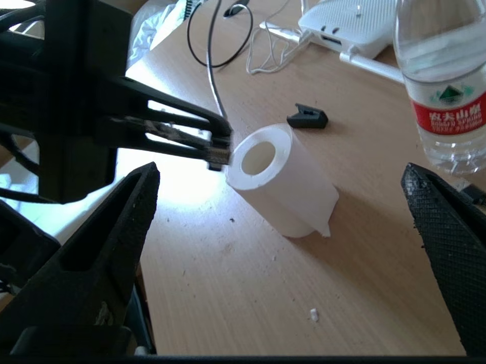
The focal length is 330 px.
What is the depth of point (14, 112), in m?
0.175
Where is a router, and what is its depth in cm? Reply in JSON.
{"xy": [361, 28], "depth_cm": 44.4}
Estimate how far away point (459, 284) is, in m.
0.085
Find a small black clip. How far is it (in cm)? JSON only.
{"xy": [307, 117], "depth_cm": 42.1}
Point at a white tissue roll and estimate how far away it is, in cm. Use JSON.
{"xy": [279, 182], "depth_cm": 29.3}
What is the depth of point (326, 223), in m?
0.328
